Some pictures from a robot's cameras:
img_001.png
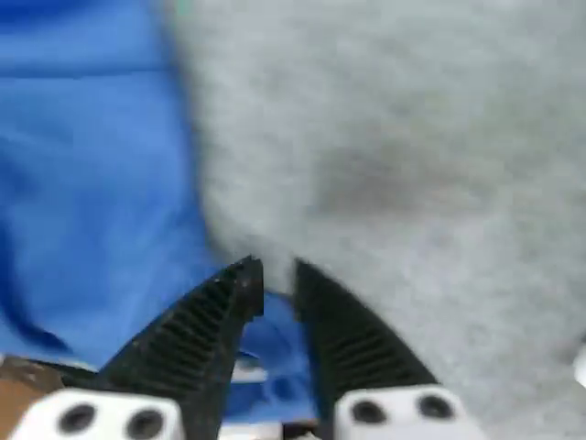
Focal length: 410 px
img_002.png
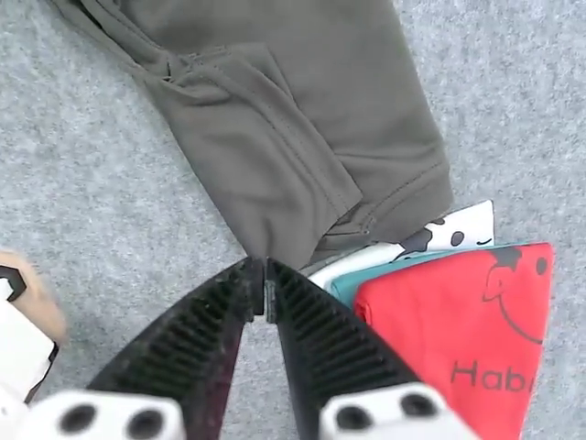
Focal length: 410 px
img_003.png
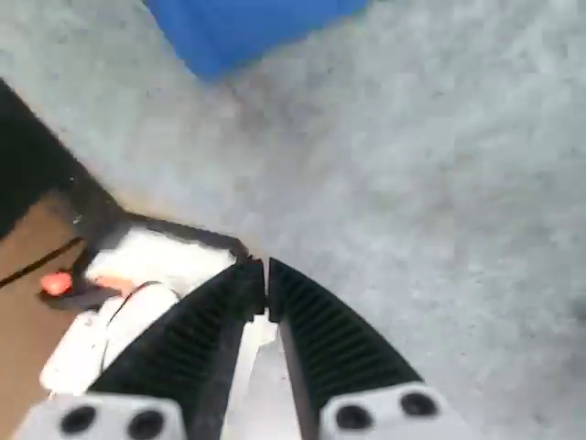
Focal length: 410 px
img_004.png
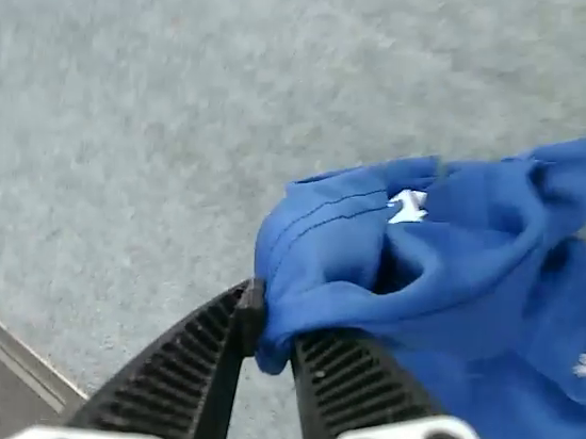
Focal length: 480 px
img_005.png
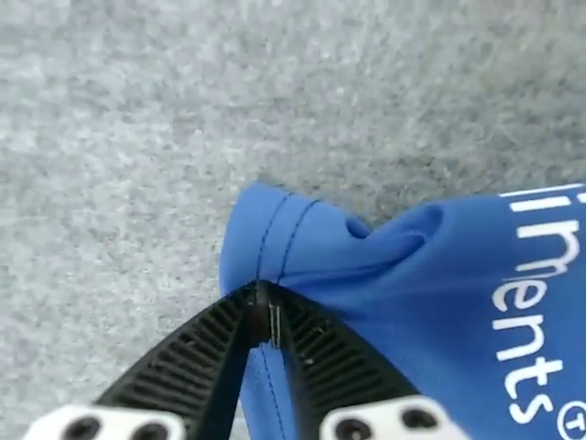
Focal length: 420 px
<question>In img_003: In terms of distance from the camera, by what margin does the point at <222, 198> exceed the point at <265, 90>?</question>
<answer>2 in.</answer>
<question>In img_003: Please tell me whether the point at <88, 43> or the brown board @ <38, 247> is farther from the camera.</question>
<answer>The brown board @ <38, 247>.</answer>
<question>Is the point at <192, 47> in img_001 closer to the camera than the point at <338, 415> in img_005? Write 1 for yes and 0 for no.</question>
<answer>0</answer>
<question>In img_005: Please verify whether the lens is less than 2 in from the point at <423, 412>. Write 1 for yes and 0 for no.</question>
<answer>0</answer>
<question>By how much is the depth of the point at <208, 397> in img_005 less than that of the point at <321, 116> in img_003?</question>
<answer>2 in.</answer>
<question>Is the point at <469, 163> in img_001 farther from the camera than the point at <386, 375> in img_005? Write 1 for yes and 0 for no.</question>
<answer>1</answer>
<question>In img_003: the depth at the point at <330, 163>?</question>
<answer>6 in.</answer>
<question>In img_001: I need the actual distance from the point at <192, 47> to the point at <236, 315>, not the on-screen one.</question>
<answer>3 in.</answer>
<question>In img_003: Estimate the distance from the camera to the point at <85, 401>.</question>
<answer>3 in.</answer>
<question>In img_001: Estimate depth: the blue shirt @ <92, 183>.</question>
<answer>6 in.</answer>
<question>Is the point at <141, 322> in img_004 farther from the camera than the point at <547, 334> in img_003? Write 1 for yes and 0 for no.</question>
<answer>1</answer>
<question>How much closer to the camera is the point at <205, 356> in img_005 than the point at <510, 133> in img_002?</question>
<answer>7 in.</answer>
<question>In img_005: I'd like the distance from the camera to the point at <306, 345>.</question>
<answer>4 in.</answer>
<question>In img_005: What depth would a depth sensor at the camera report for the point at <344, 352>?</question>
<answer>4 in.</answer>
